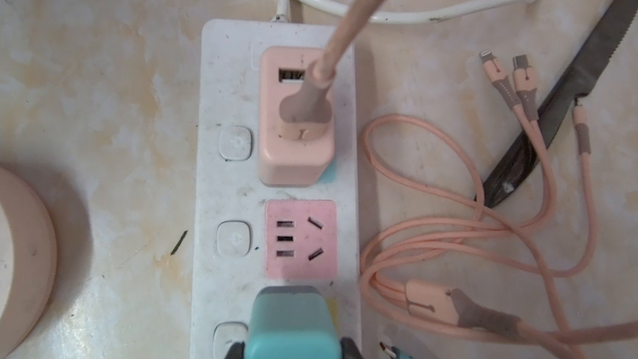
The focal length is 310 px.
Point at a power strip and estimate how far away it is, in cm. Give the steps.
Position in the image: (273, 235)
Opposite edges: (194, 219), (357, 225)
Apparent size = √((357 - 194)² + (225 - 219)²) = 163 px
Real size ≈ 7.7 cm
Depth = focal length · real size / apparent size = 310 · 7.7 / 163 = 14.6 cm
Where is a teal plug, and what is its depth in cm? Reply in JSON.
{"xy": [294, 350], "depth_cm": 8.1}
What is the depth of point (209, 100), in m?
0.148
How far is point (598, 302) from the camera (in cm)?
18.7
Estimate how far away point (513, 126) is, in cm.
19.5
